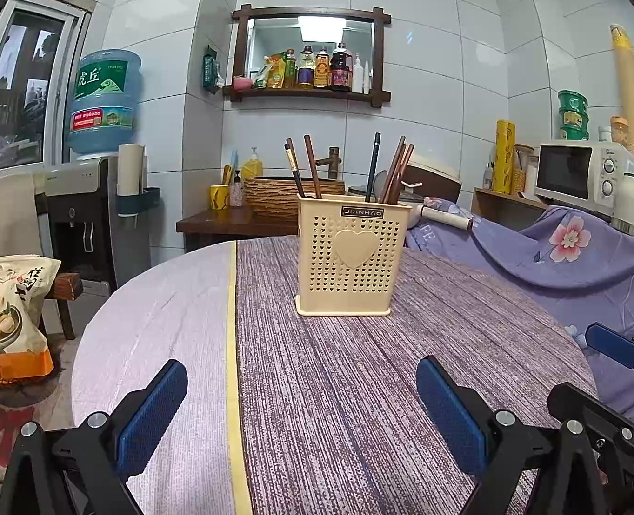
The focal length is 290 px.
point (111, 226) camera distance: 739 millimeters
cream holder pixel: (351, 263)
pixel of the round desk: (349, 430)
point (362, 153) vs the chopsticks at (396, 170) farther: point (362, 153)
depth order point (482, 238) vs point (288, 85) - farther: point (288, 85)
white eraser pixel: not visible
